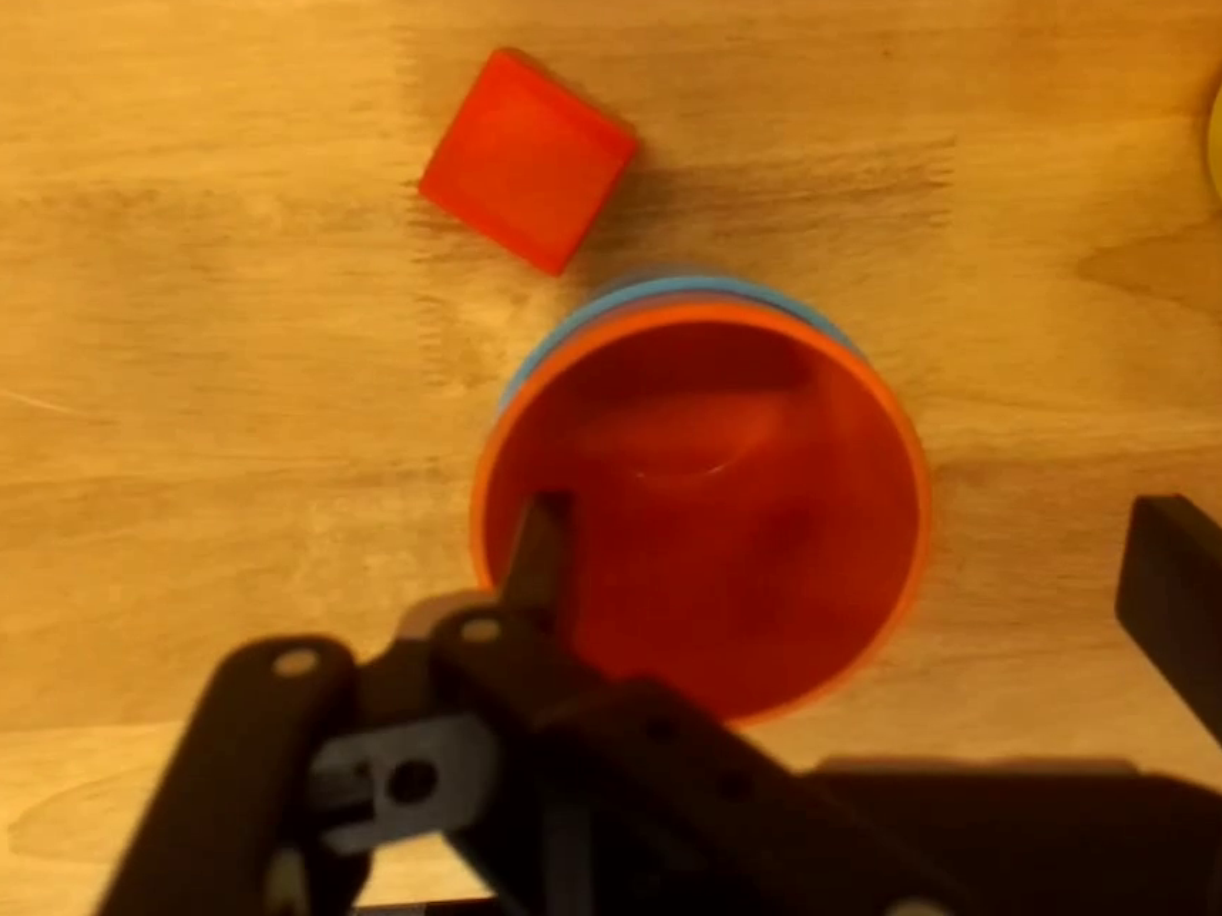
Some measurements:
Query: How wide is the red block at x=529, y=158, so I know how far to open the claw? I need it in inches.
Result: Maybe 1.4 in.
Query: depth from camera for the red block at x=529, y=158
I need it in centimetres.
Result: Maybe 23.0 cm.
